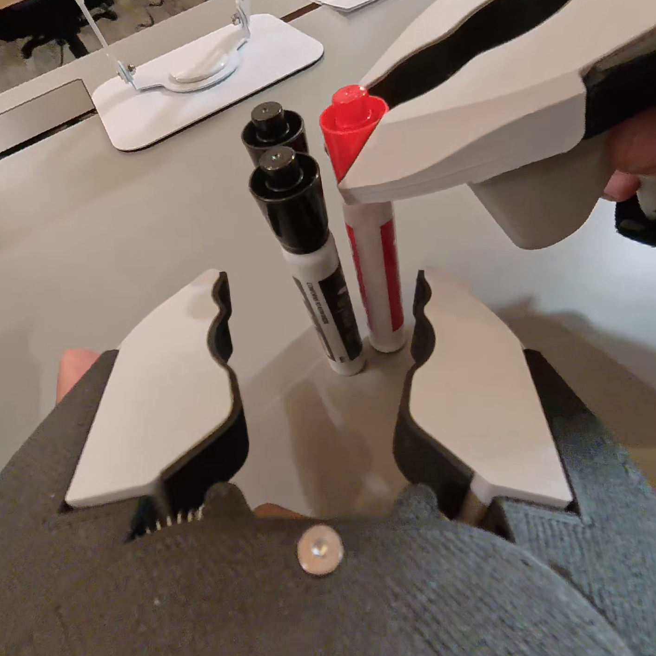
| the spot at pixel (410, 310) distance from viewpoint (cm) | 19.7 |
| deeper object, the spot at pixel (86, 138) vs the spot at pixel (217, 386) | spot at pixel (86, 138) |
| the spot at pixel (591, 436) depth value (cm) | 7.2 |
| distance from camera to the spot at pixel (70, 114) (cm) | 38.5 |
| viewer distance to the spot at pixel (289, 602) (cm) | 4.9 |
